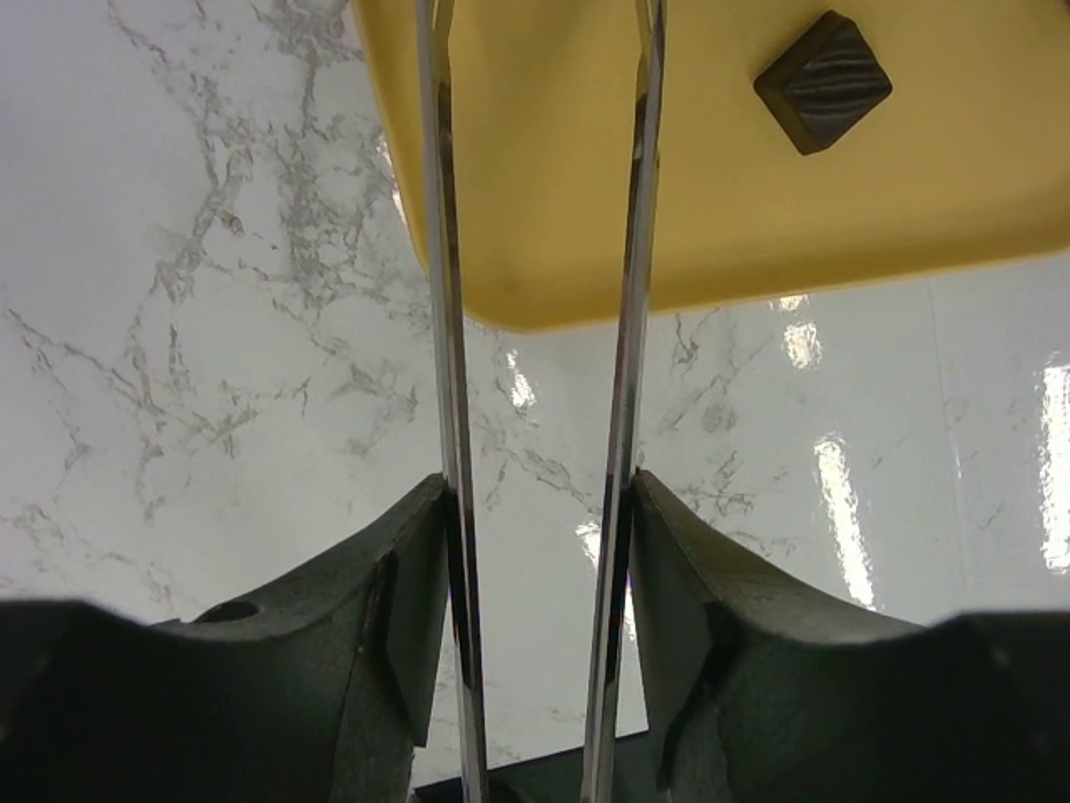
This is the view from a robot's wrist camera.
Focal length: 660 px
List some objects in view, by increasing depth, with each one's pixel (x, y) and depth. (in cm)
- black cube: [826, 82], 17.3 cm
- yellow tray: [967, 159], 19.4 cm

